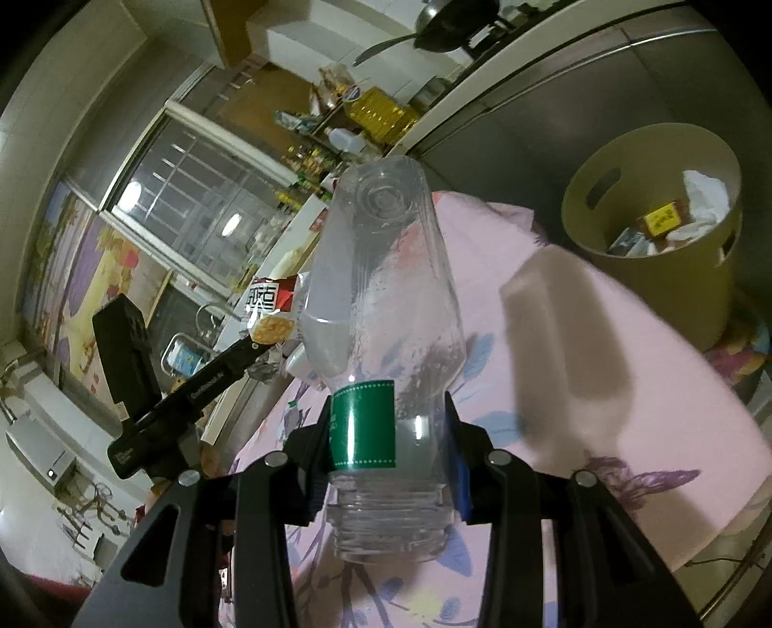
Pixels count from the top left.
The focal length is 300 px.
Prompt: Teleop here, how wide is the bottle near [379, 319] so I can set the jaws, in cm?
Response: Best guess: 6 cm.

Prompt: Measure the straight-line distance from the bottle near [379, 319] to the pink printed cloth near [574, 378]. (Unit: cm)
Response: ~13 cm

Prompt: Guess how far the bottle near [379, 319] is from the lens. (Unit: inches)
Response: Roughly 4 in from the viewpoint.

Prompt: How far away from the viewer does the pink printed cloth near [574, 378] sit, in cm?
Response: 15 cm, roughly.

